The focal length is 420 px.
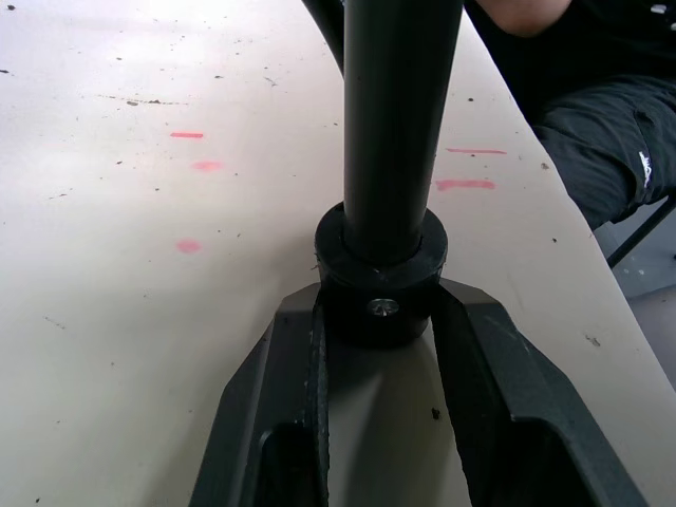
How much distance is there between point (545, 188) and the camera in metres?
0.140

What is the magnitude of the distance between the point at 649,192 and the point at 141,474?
0.713m

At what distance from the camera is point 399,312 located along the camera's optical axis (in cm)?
8.5

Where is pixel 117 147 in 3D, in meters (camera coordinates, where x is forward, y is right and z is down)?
(0.138, -0.073, -0.035)

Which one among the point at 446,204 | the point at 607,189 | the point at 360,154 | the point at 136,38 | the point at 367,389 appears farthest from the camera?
the point at 607,189

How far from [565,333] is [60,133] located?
0.167 m

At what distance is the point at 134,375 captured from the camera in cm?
8.9

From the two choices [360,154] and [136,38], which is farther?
[136,38]

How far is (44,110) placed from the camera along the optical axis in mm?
148

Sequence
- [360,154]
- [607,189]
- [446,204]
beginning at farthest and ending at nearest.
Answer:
[607,189] > [446,204] > [360,154]

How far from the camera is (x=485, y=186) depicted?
13.8cm

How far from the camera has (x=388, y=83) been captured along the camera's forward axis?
6.0 centimetres

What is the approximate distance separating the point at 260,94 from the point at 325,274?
0.342 feet

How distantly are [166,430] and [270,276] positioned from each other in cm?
4.2

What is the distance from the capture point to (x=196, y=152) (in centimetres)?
13.8

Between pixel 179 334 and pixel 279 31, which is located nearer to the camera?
pixel 179 334

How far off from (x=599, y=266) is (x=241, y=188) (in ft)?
0.356

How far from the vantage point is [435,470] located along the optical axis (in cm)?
8.2

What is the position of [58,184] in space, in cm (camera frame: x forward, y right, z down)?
(12.5, -8.4, -2.1)

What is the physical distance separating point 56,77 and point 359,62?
157mm

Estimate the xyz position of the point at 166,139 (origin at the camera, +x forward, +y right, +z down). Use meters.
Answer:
(0.141, -0.058, -0.038)

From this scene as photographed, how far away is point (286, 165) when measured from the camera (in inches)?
5.37

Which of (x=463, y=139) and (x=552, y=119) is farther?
(x=552, y=119)
